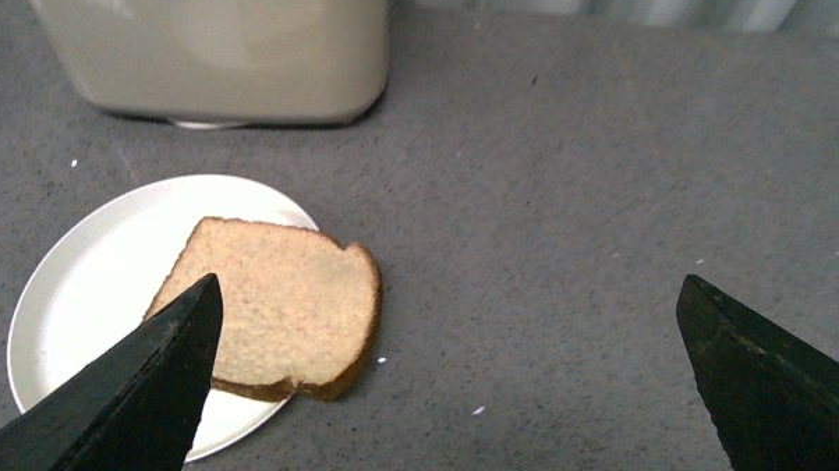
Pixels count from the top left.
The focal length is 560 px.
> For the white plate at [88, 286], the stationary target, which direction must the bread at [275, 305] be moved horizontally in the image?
left
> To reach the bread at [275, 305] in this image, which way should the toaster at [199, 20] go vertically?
down
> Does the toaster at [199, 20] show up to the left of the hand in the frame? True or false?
True
